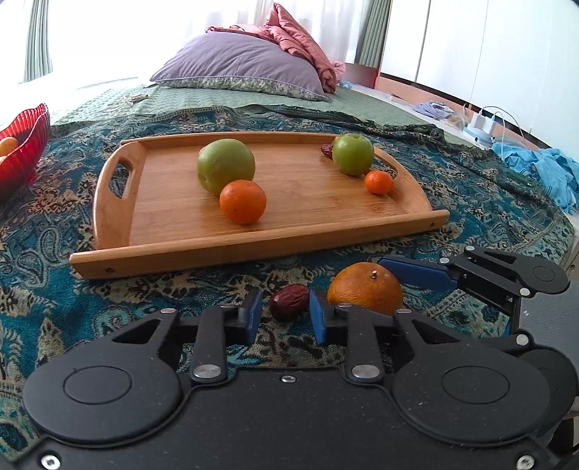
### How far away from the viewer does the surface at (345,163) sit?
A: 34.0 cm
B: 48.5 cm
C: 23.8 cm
A

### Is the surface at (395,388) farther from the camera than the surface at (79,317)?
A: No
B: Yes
A

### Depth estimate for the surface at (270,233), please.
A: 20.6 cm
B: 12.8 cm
A

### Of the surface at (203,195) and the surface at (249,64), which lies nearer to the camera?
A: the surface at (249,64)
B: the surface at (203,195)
B

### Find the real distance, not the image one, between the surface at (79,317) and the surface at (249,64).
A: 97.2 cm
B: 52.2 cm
A

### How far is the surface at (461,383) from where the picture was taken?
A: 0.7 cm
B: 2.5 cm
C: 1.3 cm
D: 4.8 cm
D

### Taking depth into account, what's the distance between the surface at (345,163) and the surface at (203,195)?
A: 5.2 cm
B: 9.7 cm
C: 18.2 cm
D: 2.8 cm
C

